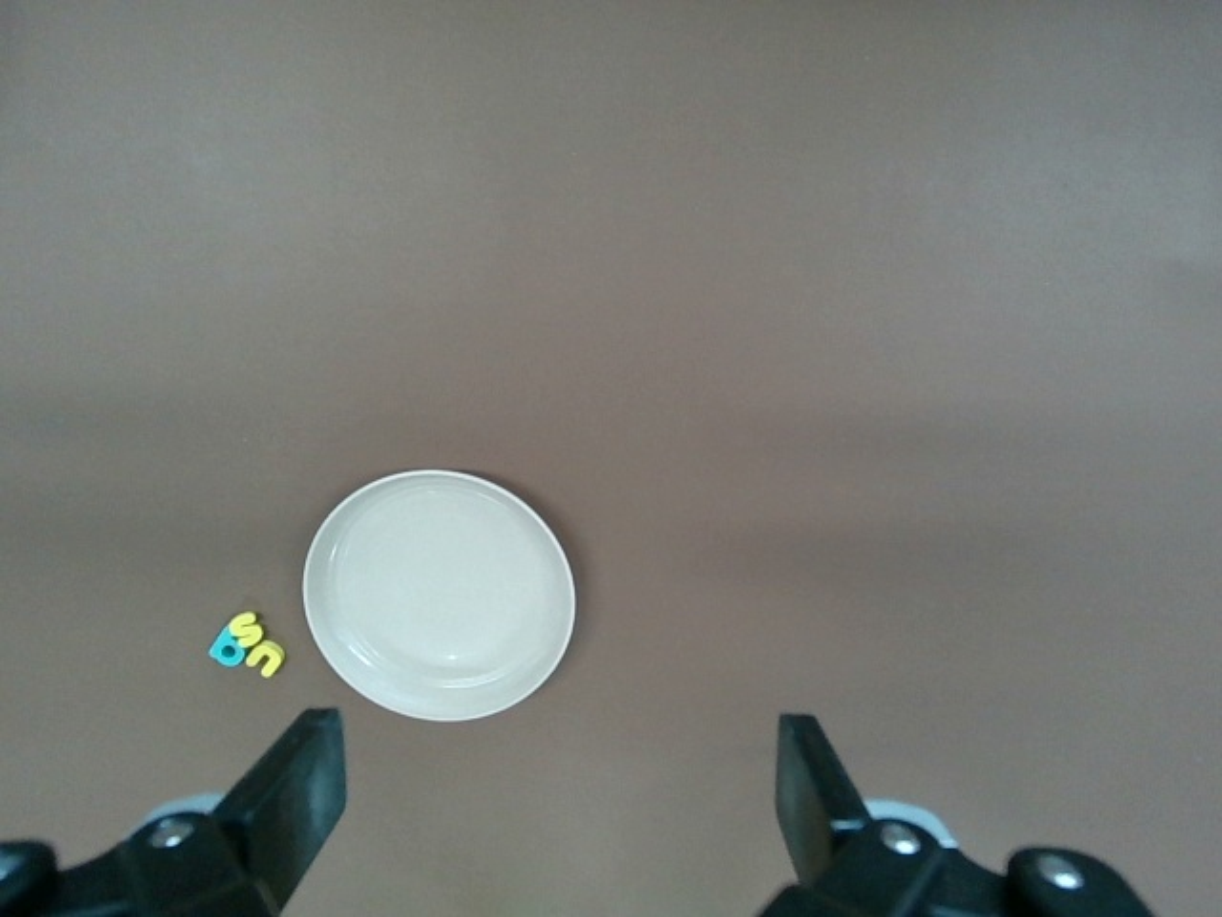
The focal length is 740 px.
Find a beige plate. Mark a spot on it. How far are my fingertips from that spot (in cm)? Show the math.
Where the fingertips would meet: pixel (567, 730), depth ~ 16.4 cm
Beige plate: pixel (440, 595), depth ~ 55.6 cm
Ahead = object depth - fingertip depth = 55.6 - 16.4 = 39.2 cm
Right of the fingertips ~ -12.1 cm
Down from the fingertips ~ 4.1 cm
Distance = sqrt(ahead**2 + right**2 + down**2) = sqrt(39.2**2 + (-12.1)**2 + 4.1**2) = 41.2 cm
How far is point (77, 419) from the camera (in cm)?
52.7
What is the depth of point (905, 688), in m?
0.579
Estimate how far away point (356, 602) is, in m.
0.558
